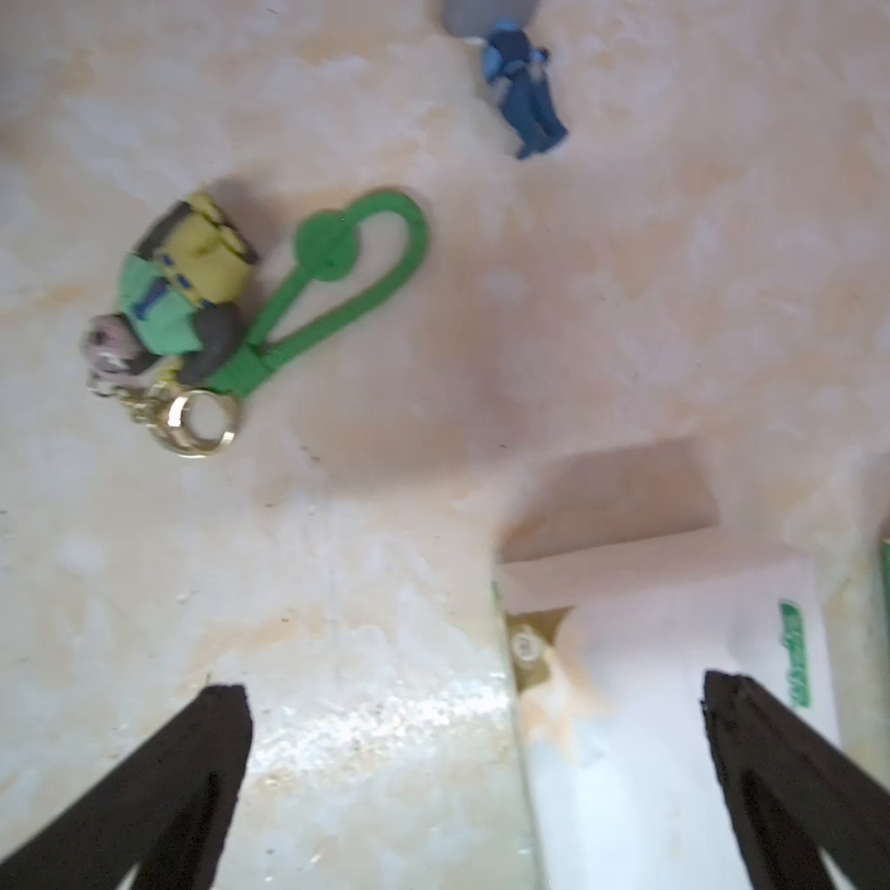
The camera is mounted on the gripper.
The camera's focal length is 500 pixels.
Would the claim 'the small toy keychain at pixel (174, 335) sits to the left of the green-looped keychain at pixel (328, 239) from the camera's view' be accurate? yes
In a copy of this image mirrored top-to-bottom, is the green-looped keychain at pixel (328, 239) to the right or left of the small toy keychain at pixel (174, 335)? right
